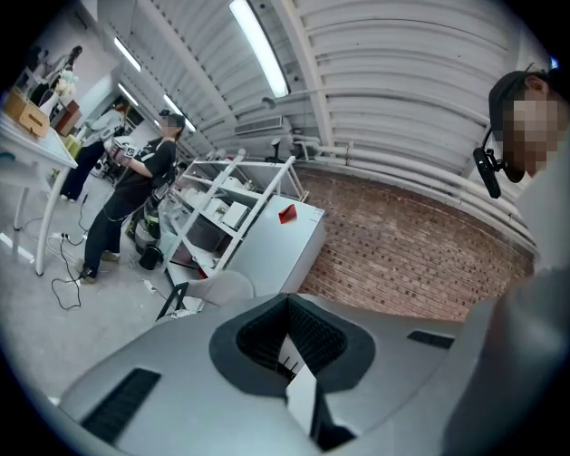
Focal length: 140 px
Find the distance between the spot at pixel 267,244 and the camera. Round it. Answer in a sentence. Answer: By my estimate, the spot at pixel 267,244 is 1.1 metres from the camera.
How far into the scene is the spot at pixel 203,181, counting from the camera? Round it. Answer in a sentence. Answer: Seen from the camera, the spot at pixel 203,181 lies at a depth of 2.0 metres.
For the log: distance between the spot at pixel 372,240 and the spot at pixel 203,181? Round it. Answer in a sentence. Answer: Between the spot at pixel 372,240 and the spot at pixel 203,181, the distance is 2.6 metres.
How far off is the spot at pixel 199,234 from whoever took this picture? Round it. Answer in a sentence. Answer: The spot at pixel 199,234 appears at a camera distance of 1.6 metres.
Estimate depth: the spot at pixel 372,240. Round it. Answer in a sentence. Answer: The scene depth at the spot at pixel 372,240 is 1.4 metres.
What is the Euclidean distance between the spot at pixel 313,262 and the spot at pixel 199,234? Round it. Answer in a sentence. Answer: The distance separating the spot at pixel 313,262 and the spot at pixel 199,234 is roughly 1.4 metres.
